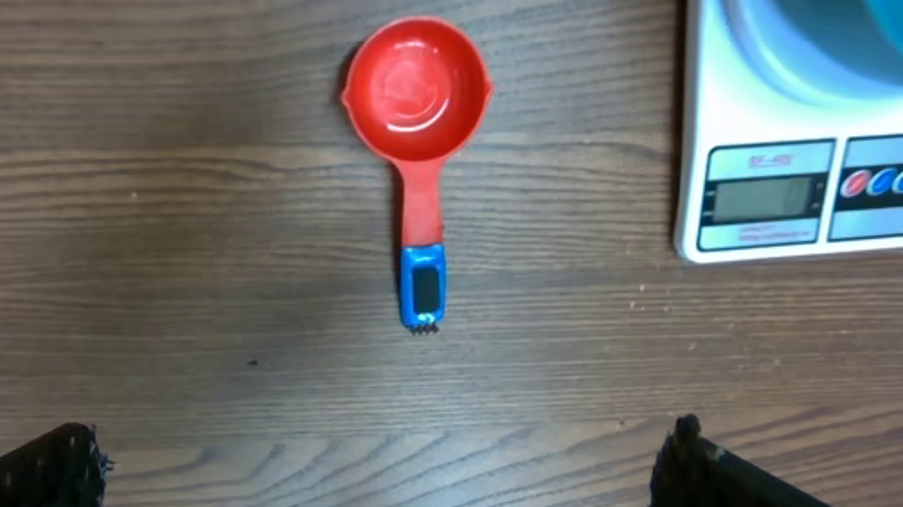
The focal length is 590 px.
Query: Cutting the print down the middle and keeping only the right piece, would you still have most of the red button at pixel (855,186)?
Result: yes
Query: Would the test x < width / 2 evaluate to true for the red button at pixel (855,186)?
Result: no
